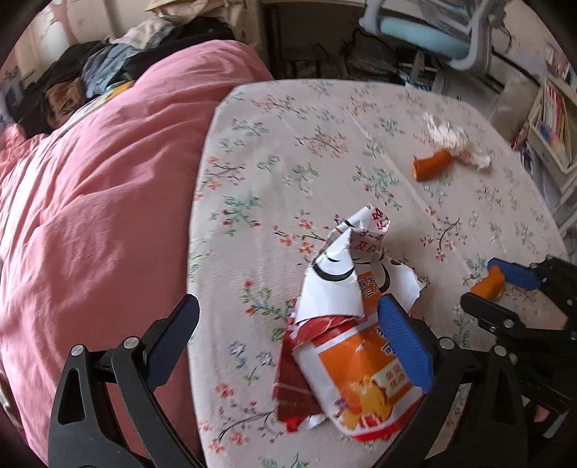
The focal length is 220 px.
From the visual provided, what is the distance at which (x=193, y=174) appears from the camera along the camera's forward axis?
212 millimetres

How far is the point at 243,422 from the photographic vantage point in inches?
3.78

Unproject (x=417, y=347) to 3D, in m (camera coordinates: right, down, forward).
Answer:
(0.050, 0.043, 0.067)

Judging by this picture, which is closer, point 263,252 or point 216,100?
point 263,252

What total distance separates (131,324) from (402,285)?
205 millimetres

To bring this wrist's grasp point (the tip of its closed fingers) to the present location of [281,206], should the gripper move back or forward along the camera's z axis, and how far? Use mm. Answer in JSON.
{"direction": "forward", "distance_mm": 44}

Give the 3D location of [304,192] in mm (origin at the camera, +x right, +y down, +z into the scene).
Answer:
(15, -34, 181)

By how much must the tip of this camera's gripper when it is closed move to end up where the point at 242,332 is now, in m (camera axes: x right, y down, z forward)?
(-0.028, 0.027, -0.004)

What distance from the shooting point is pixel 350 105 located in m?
0.250

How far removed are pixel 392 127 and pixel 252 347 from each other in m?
0.272

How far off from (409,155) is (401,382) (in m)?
0.215

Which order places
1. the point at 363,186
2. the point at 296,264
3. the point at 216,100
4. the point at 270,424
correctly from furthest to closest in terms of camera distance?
the point at 216,100 → the point at 363,186 → the point at 296,264 → the point at 270,424

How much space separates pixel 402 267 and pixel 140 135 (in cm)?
29.1

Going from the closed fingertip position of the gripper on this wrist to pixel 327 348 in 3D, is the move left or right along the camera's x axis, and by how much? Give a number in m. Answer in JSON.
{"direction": "right", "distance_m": 0.021}

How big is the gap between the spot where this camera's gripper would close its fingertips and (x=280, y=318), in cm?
1.8

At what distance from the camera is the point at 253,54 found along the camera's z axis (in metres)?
0.379

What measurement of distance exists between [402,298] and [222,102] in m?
0.309

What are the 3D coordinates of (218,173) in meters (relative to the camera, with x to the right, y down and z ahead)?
(-0.064, -0.057, 0.195)

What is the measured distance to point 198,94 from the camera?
256 mm

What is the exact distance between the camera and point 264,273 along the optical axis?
0.482 ft

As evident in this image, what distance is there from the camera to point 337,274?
111 millimetres

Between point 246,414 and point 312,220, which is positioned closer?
point 246,414

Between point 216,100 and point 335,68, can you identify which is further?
point 335,68

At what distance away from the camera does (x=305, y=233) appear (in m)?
0.162

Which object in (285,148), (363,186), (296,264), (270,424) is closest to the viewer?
(270,424)

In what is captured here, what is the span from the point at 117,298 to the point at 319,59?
50.87 inches

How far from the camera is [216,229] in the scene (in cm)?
16.4
